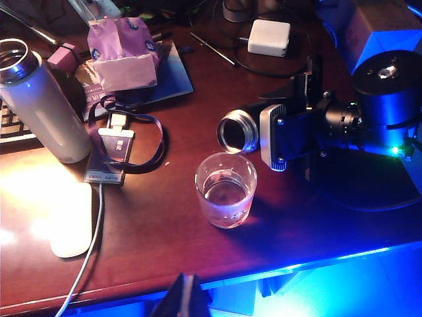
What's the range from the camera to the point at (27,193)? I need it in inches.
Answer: 18.7
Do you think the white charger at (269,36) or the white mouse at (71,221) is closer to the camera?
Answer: white mouse
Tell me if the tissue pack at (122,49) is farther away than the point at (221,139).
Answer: yes
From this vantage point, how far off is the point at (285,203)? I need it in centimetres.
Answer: 45.9
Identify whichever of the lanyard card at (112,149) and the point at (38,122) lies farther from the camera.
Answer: lanyard card at (112,149)
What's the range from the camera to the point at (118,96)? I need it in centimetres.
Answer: 55.6
